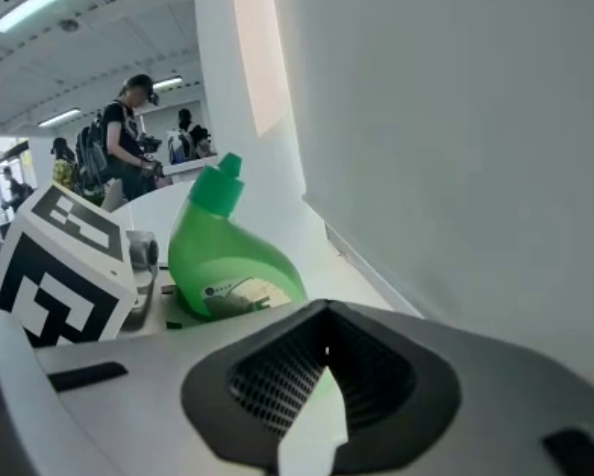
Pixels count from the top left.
- How far back from the lens is the bottle seen at x=225, y=255?
- 0.162 meters.
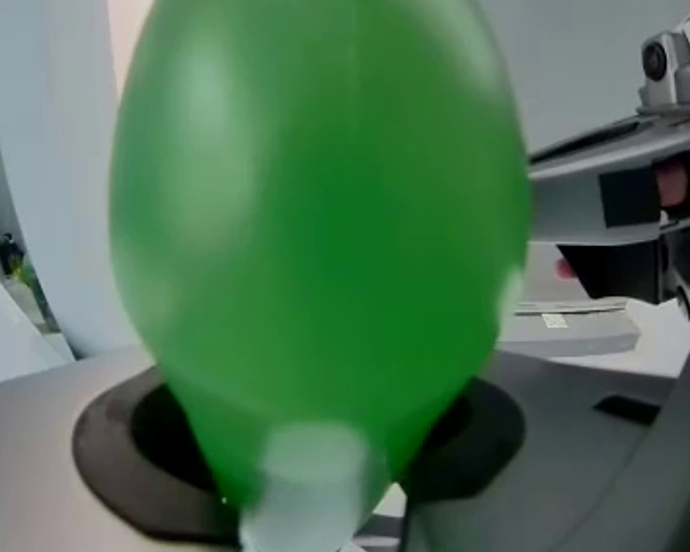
- How far back from the lens is the point at x=88, y=16?
- 0.159 meters.
